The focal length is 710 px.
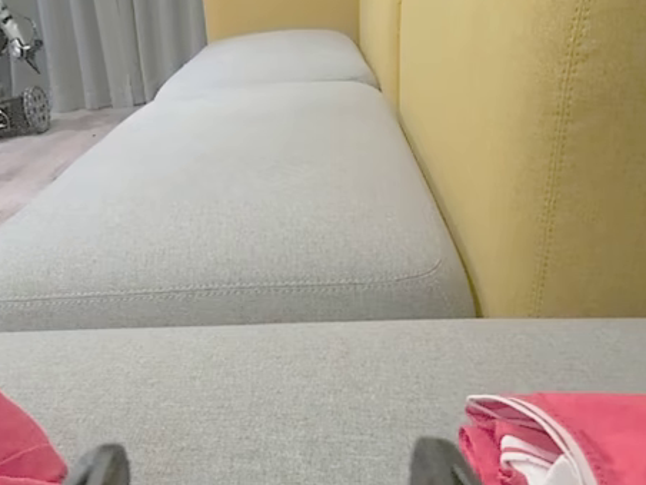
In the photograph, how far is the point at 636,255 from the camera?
2.015ft

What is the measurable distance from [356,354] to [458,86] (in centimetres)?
52.8

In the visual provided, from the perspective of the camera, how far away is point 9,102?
3.35 meters

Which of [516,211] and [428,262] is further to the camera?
[428,262]

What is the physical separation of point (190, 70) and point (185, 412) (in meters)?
1.93

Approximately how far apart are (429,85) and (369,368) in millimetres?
785

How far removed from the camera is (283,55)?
222.2 centimetres

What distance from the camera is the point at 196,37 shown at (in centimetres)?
386.1

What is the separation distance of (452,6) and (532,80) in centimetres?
39.2

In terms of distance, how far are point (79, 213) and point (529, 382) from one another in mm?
589

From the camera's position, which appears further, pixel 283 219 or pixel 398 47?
pixel 398 47

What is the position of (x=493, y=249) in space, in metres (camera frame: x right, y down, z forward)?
(0.160, 0.009, 0.702)

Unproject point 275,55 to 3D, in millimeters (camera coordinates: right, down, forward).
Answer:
(-150, -535, 2236)

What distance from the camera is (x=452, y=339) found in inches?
18.54

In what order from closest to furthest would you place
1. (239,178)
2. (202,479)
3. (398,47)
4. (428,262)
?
(202,479) → (428,262) → (239,178) → (398,47)

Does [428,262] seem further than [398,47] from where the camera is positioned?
No

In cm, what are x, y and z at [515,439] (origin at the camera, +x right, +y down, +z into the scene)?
(8.3, 8.5, 30.3)

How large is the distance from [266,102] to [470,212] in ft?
2.33

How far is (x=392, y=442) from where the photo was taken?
13.66 inches

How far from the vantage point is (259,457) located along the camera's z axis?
1.108 ft

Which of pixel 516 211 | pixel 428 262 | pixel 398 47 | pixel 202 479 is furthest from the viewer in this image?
pixel 398 47

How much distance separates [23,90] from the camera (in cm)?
346.4

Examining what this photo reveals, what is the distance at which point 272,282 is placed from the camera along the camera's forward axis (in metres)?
0.69
